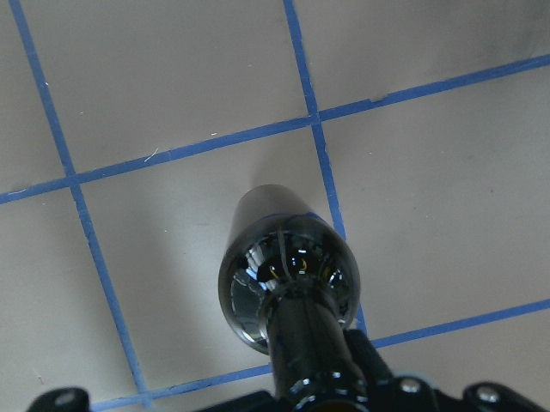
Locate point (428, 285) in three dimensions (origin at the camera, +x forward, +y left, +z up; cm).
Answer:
(40.3, -15.0, -8.3)

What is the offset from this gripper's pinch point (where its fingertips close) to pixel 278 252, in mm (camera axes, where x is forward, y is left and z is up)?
(26, 11, 37)

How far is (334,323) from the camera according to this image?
145mm

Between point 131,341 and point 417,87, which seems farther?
point 131,341

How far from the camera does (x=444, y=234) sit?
0.394m

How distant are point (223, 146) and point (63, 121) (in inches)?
6.03

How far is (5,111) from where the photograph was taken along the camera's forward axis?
0.374 metres

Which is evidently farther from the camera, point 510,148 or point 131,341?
point 131,341

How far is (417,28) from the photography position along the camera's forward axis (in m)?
0.362

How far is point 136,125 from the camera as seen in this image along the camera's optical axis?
37.7 centimetres

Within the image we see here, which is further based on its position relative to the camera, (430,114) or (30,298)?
(30,298)

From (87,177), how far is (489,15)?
405 mm

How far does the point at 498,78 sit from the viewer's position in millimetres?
369

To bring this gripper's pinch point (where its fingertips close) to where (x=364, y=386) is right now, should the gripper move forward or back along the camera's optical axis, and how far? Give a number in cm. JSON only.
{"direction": "back", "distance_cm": 4.7}

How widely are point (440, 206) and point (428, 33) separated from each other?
0.531 feet

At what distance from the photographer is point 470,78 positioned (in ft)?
1.211

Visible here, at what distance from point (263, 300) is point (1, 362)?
0.397 m

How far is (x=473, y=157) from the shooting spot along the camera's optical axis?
381 millimetres

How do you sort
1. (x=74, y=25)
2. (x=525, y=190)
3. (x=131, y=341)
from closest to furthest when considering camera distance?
(x=74, y=25)
(x=525, y=190)
(x=131, y=341)

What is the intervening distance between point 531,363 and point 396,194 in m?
0.236

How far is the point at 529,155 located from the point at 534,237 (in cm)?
8.2

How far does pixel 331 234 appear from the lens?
19.9cm

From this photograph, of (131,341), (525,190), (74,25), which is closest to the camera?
(74,25)

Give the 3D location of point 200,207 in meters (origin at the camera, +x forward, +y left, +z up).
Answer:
(0.390, 0.078, -0.004)

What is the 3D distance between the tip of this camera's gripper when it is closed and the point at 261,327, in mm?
23

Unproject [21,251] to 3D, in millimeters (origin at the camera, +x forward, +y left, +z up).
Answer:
(397, 259, -49)

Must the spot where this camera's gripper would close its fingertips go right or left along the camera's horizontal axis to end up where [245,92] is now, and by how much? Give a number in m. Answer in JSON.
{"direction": "left", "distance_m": 0.043}
